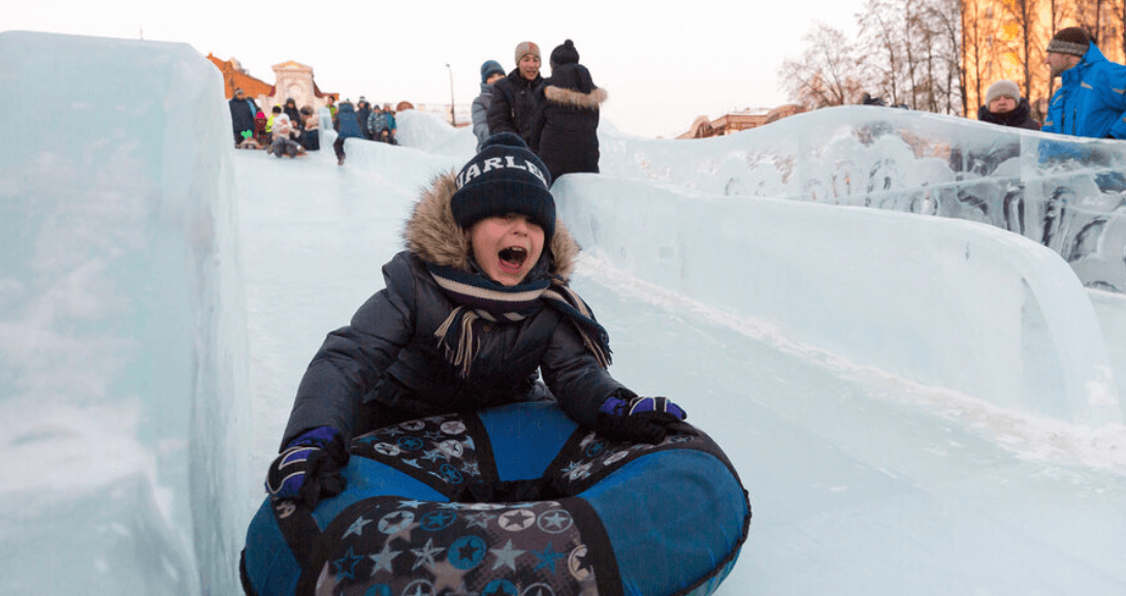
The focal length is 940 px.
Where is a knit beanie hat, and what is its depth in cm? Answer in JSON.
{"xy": [505, 185], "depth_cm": 180.3}
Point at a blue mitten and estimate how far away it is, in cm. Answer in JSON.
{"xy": [641, 419], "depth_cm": 167.2}
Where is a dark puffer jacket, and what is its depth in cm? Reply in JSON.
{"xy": [417, 356], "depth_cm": 190.7}
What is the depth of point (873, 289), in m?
2.83
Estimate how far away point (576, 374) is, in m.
1.89
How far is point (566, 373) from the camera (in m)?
1.90
